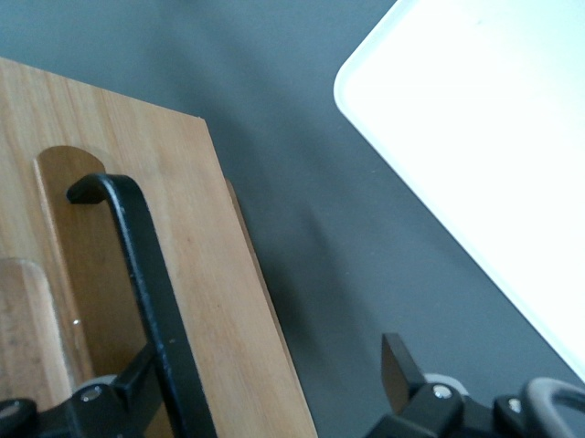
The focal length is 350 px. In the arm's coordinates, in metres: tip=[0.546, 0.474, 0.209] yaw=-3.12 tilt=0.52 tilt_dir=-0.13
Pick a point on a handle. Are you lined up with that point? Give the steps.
Handle: at (138, 255)
Going straight down, the gripper lands at: (400, 260)
Offset right in the image ≈ -0.028 m
Offset up in the image ≈ 0.043 m
Image right, in the arm's axes = (cos(yaw), sin(yaw)) = (cos(-3.12), sin(-3.12)) = (-1.000, -0.022)
Image up, in the arm's axes = (-sin(yaw), cos(yaw)) = (0.022, -1.000)
Move = offset right · image right + offset up · image up = -0.028 · (-1.000, -0.022) + 0.043 · (0.022, -1.000) = (0.029, -0.042) m
Target = tip + move = (0.546, 0.474) + (0.029, -0.042) = (0.575, 0.432) m
Distance to move = √(0.029² + (-0.042)²) = 0.051 m
Lined up (within 0.02 m)? 0.051 ≥ 0.02, so no
